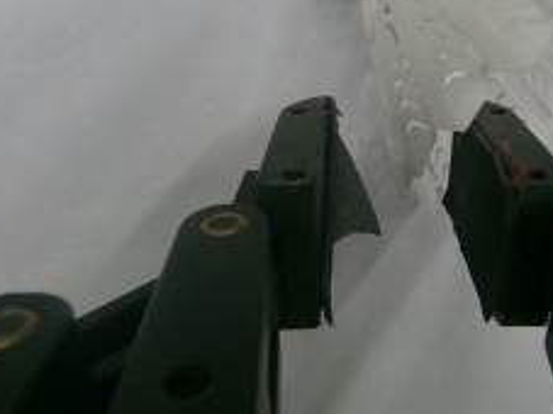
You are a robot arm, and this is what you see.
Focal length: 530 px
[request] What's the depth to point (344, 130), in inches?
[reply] About 4.9 inches.
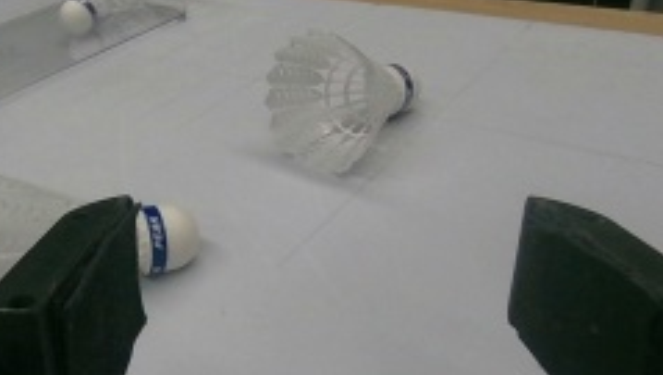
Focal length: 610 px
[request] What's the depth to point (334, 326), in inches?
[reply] About 7.9 inches.
